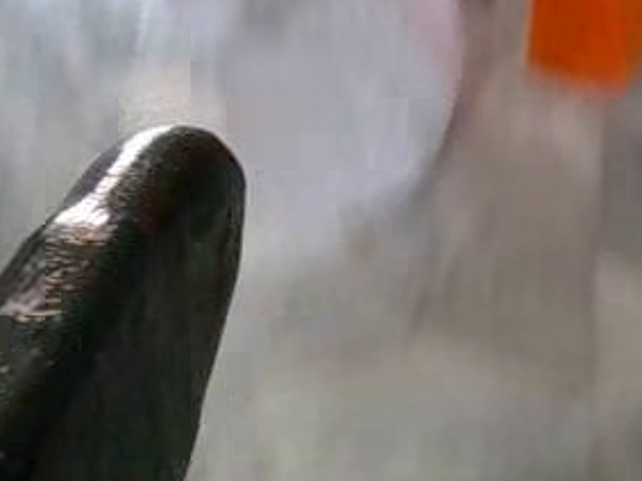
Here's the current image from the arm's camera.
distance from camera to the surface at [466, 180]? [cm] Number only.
100.2
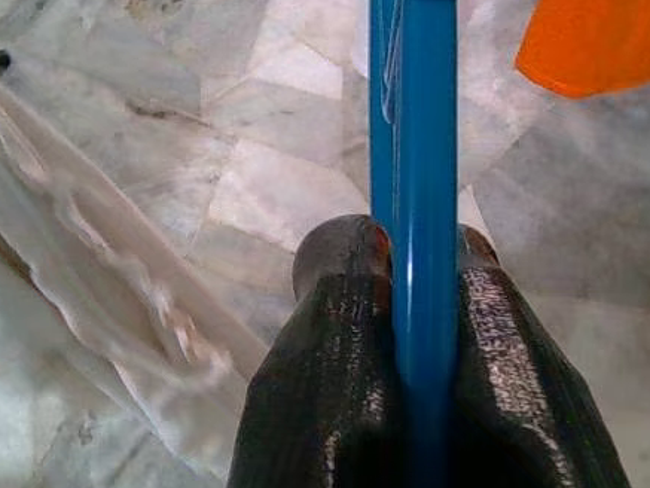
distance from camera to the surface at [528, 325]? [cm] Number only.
6.5
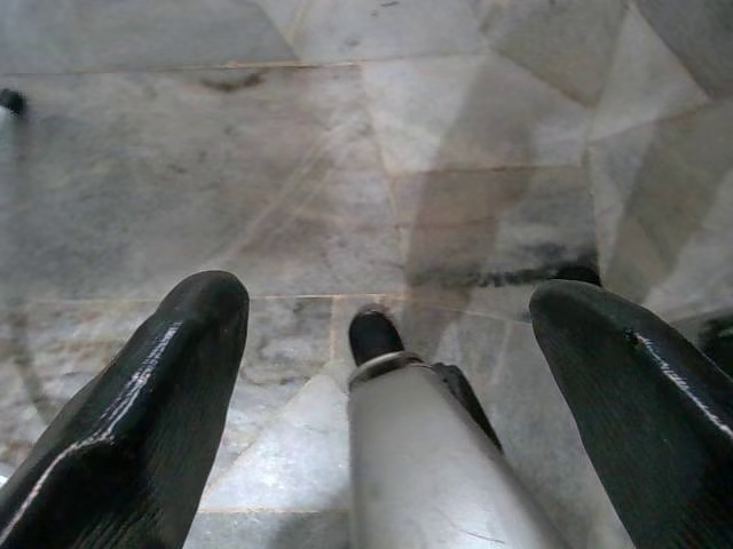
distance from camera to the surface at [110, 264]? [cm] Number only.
64.8
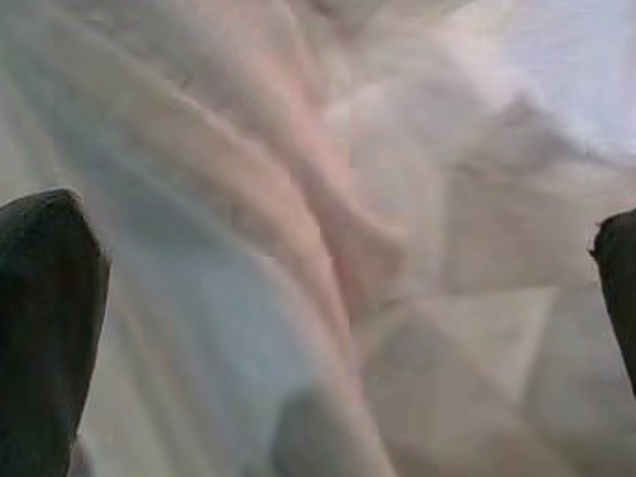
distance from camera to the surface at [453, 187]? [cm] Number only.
96.3
